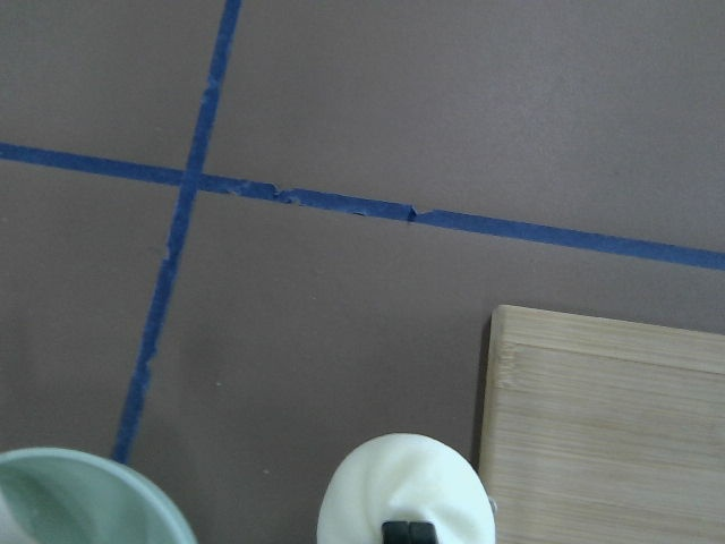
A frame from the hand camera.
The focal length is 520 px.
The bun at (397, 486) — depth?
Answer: The bun at (397, 486) sits about 0.175 m away.
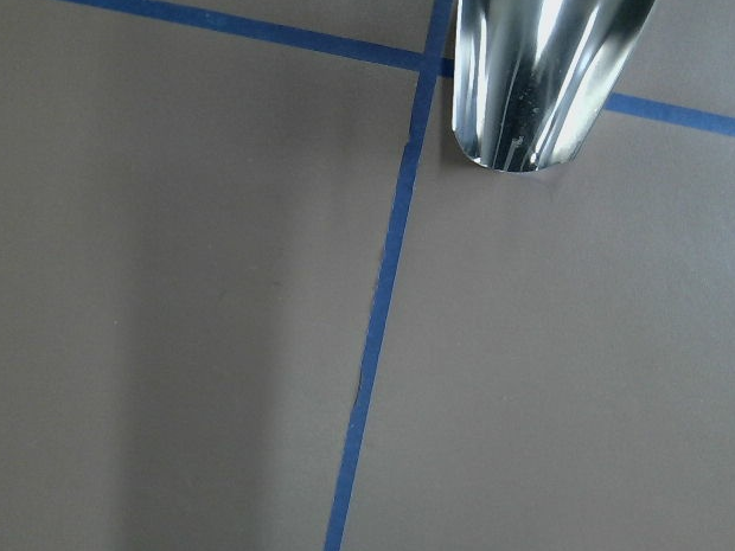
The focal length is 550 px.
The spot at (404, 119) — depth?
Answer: The spot at (404, 119) sits about 0.309 m away.
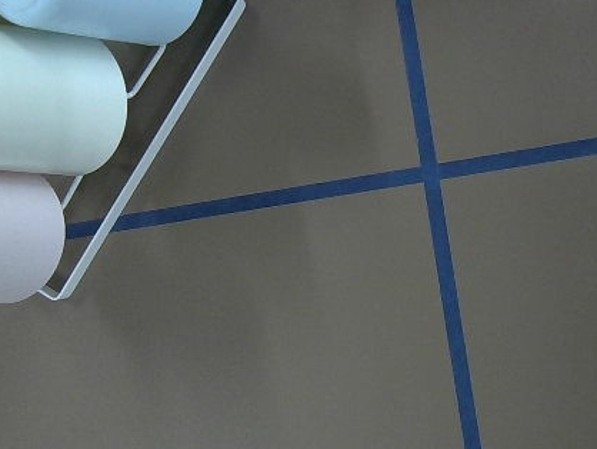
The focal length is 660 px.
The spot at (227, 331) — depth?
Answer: The spot at (227, 331) sits about 0.427 m away.
